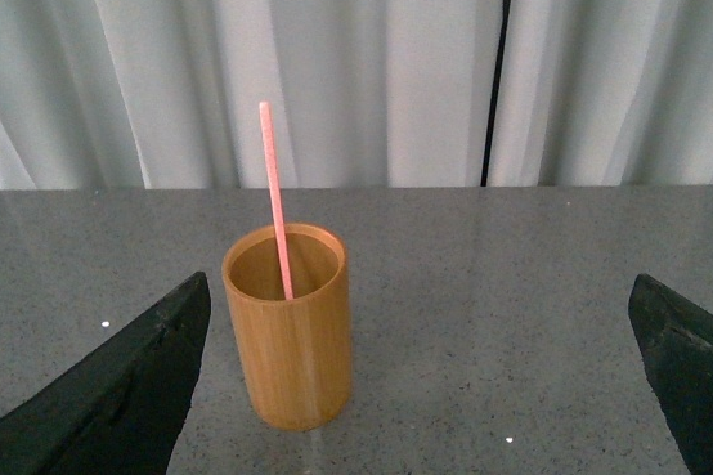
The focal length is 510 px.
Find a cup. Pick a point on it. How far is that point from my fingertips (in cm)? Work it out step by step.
Where the fingertips would meet: pixel (408, 287), depth ≈ 10.0 cm
Cup: pixel (294, 343), depth ≈ 31.7 cm
Forward = object depth − fingertip depth = 31.7 − 10.0 = 21.7 cm
Right of the fingertips ≈ -5.4 cm
Down from the fingertips ≈ 8.3 cm
Total distance = √(forward² + right² + down²) = √(21.7² + (-5.4)² + 8.3²) = 23.9 cm
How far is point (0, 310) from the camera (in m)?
0.474
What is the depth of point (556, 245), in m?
0.551
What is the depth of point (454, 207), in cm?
61.5
